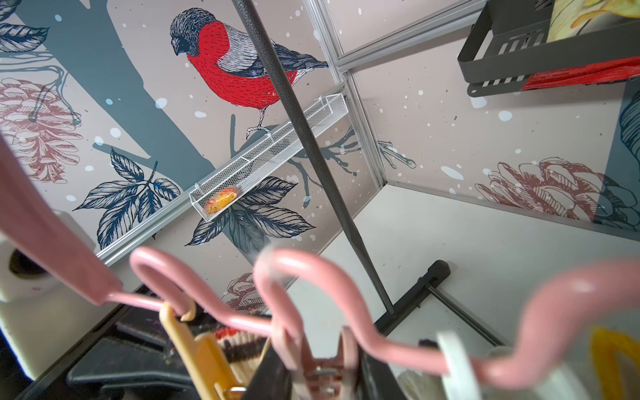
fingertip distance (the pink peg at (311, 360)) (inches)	0.9
